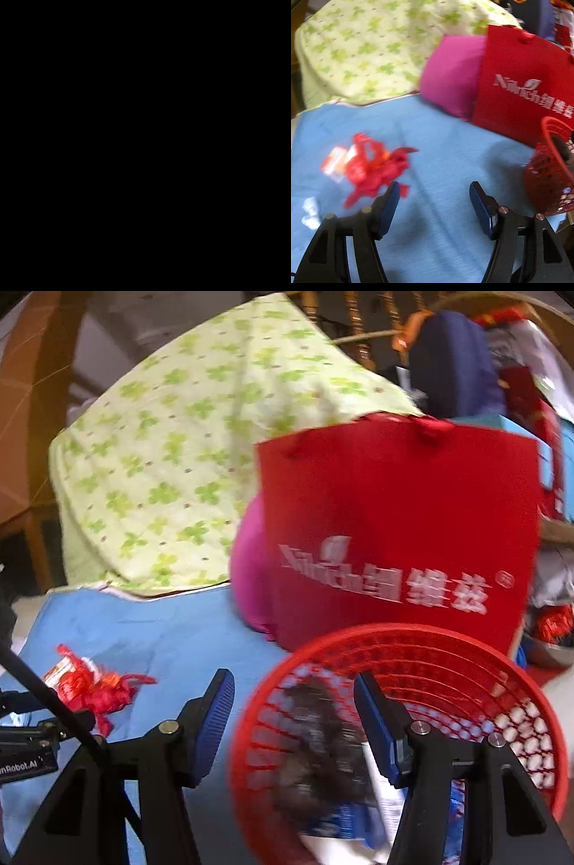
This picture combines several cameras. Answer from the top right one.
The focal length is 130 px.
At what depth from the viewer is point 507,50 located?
0.741 feet

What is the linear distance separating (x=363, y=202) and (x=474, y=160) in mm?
265

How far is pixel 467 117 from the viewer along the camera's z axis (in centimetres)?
44.7

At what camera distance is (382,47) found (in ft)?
2.25

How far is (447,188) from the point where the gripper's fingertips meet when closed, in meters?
0.13

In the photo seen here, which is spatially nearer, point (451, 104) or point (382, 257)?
point (382, 257)

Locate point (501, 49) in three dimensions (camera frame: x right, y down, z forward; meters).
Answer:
(0.164, -0.228, 0.236)

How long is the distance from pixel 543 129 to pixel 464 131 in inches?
9.45

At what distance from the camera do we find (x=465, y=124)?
43.2 cm

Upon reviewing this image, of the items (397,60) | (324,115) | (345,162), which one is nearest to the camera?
(345,162)

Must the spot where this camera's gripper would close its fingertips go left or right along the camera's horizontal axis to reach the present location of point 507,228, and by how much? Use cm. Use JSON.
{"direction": "right", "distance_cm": 4.0}

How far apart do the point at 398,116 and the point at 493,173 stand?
14.69 inches

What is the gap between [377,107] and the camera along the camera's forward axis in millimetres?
582

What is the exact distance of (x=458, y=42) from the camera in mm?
429

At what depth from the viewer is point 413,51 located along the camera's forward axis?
2.396 ft

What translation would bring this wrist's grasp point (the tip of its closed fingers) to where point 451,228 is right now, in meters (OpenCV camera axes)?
(0.031, 0.100, 0.056)

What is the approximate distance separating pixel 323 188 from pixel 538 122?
58.9cm

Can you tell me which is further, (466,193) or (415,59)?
(415,59)

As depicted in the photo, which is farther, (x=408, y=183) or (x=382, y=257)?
(x=408, y=183)

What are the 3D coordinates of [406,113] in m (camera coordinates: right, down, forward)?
(-0.100, -0.109, 0.500)

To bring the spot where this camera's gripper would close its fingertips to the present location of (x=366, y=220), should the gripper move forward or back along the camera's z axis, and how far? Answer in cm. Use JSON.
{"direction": "back", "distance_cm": 6.6}

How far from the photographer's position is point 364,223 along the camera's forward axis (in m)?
0.06

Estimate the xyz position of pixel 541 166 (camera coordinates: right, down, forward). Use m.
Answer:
(0.205, 0.044, 0.186)

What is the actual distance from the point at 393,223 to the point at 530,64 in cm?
43.4

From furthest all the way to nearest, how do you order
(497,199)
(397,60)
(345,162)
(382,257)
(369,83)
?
(397,60), (369,83), (345,162), (497,199), (382,257)

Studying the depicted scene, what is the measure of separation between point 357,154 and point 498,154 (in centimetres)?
33.5

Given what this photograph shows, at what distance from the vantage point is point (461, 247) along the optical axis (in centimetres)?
15.9
